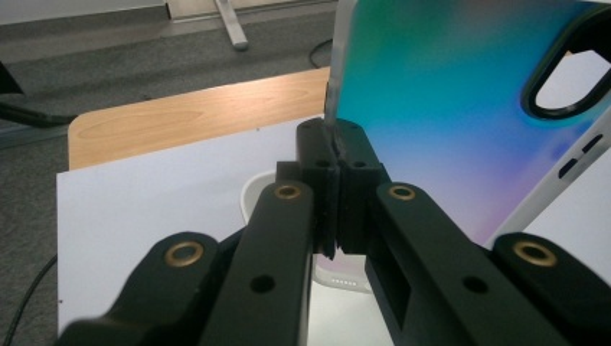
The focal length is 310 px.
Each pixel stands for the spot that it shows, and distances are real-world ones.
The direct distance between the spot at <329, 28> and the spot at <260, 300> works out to 171.9 cm.
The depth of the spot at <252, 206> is 20.9 cm.
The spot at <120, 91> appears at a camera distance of 118.0 cm.
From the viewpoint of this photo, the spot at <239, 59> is 136.6 cm away.
